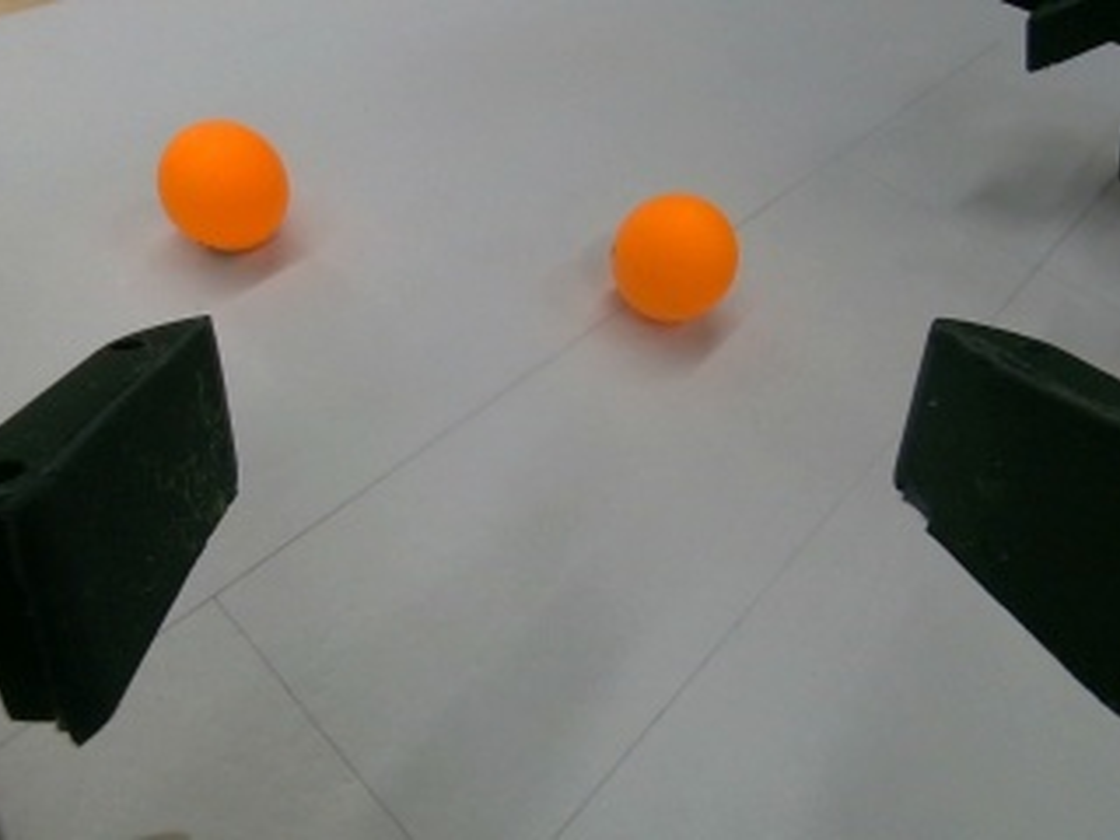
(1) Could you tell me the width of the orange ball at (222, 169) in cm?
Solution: 3.8 cm
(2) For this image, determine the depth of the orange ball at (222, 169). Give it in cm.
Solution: 22.9 cm
